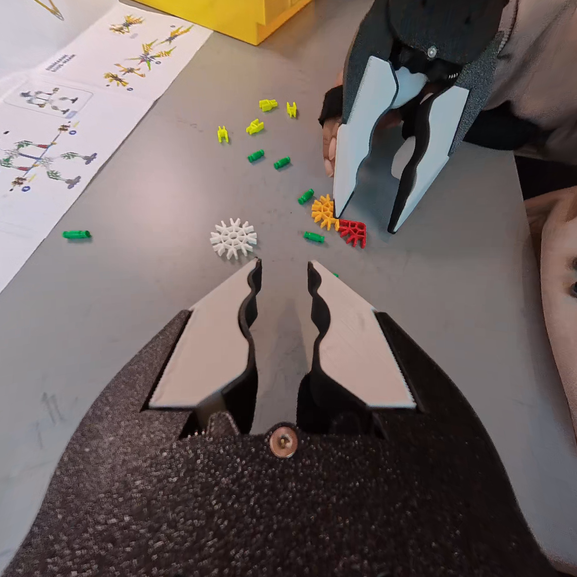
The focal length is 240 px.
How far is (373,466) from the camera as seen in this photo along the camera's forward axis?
0.048m

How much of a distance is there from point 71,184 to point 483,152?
0.423m

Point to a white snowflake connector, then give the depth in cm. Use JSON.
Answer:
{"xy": [233, 239], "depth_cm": 20.1}

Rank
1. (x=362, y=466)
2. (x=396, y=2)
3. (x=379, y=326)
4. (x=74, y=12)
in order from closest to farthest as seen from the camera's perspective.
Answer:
(x=362, y=466) < (x=379, y=326) < (x=396, y=2) < (x=74, y=12)

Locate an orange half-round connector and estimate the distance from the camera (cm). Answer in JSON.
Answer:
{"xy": [323, 210], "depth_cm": 22.2}

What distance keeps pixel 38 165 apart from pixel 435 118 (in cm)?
33.9

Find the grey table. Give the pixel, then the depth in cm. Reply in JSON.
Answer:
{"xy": [156, 297], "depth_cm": 18.3}

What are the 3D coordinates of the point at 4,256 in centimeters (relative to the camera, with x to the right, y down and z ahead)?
(-22.0, -2.5, 18.7)

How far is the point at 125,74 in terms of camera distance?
286 millimetres

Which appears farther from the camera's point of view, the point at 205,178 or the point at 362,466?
the point at 205,178

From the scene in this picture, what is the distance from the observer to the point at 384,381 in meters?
0.069

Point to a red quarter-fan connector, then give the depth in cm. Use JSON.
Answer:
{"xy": [354, 232], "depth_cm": 21.6}

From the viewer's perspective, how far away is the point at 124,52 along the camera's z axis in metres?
0.304

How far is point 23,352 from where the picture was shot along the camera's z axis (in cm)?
16.1

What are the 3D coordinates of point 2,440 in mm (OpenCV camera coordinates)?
(-168, 89, 142)

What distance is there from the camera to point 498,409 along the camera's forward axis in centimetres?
16.6

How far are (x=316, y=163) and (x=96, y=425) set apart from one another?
0.262 m

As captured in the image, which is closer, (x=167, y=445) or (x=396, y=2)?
(x=167, y=445)

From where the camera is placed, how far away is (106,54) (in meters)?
0.299

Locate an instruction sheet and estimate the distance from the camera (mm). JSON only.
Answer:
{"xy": [78, 93], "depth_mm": 267}

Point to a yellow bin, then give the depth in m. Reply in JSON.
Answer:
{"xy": [243, 18], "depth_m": 0.307}

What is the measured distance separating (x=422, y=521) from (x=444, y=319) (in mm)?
179

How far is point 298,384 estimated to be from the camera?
6.51 inches
